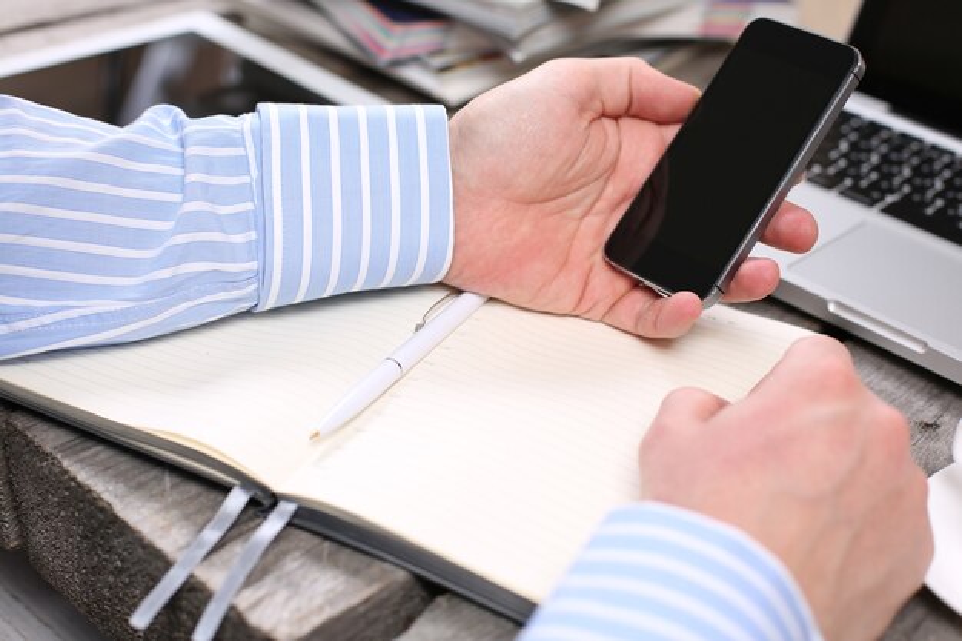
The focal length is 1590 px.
Width of the shirt cuff seen at x=351, y=199 greater than 0.1 metres? Reply YES or NO. NO.
distance from camera to the white pen? 0.575 metres.
Ignore everything else; how wide is the black smartphone seen at x=735, y=160? 0.048 metres.
